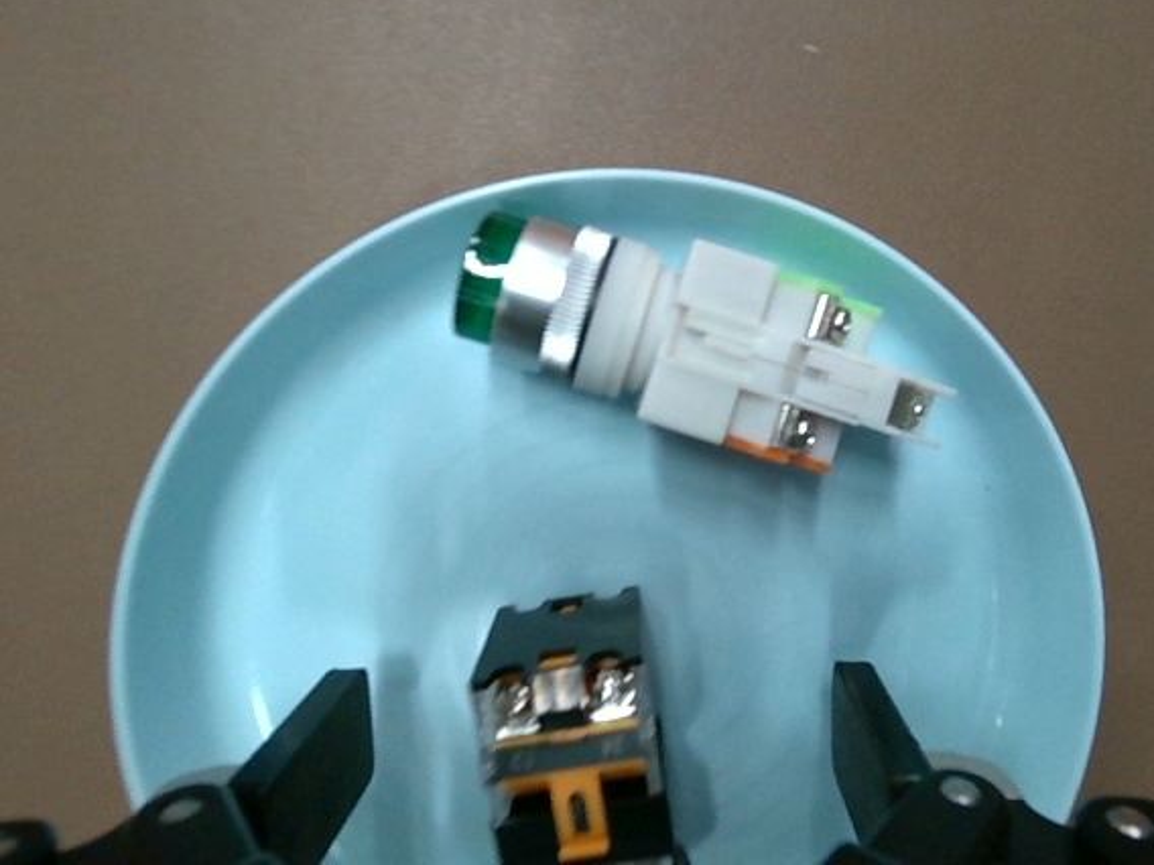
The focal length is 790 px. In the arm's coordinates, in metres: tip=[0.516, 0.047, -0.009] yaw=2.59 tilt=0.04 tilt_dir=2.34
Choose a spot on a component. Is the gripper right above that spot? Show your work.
Component: at (742, 356)
Where the gripper would land: (607, 683)
Gap right in the image ≈ 0.024 m
Gap up in the image ≈ 0.069 m
Image right, in the arm's axes = (cos(yaw), sin(yaw)) = (cos(2.59), sin(2.59)) = (-0.852, 0.524)
Image up, in the arm's axes = (-sin(yaw), cos(yaw)) = (-0.524, -0.852)
Move = gap right × image right + gap up × image up = 0.024 × (-0.852, 0.524) + 0.069 × (-0.524, -0.852) = (-0.057, -0.046) m
Target = tip + move = (0.516, 0.047) + (-0.057, -0.046) = (0.459, 0.001) m
Length of the move = √((-0.057)² + (-0.046)²) = 0.073 m
Lined up (within 0.02 m)? 0.073 ≥ 0.02, so no
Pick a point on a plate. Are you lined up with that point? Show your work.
Plate: at (362, 488)
Where the gripper would land: (607, 683)
Gap right in the image ≈ -0.048 m
Gap up in the image ≈ 0.043 m
Image right, in the arm's axes = (cos(yaw), sin(yaw)) = (cos(2.59), sin(2.59)) = (-0.852, 0.524)
Image up, in the arm's axes = (-sin(yaw), cos(yaw)) = (-0.524, -0.852)
Move = gap right × image right + gap up × image up = -0.048 × (-0.852, 0.524) + 0.043 × (-0.524, -0.852) = (0.018, -0.062) m
Target = tip + move = (0.516, 0.047) + (0.018, -0.062) = (0.534, -0.015) m
Length of the move = √(0.018² + (-0.062)²) = 0.065 m
Lined up (within 0.02 m)? 0.065 ≥ 0.02, so no
